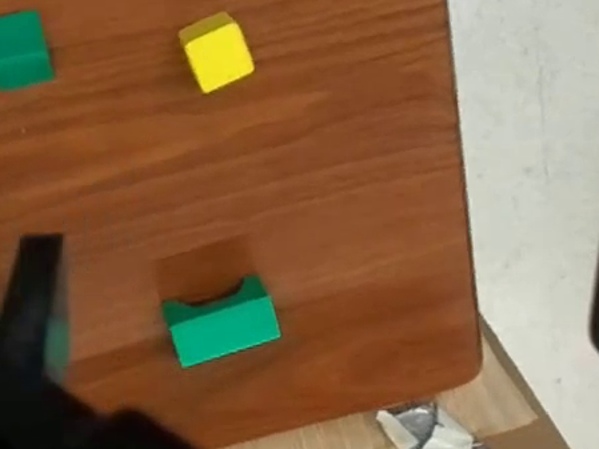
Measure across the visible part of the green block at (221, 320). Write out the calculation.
Actual size ≈ 6.1 cm
Endpoints: (171, 336), (273, 305)
Size in the image = √((273 - 171)² + (336 - 305)²) = 107 px
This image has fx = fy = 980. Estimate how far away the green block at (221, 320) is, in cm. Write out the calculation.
Depth = focal length · actual size / size in the image = 980 · 6.1 / 107 = 55.9 cm
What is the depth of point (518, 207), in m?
1.516
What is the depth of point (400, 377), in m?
0.629
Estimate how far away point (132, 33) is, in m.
0.517
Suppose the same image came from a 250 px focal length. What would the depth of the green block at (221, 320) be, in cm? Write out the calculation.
Depth = focal length · actual size / size in the image = 250 · 6.1 / 107 = 14.3 cm
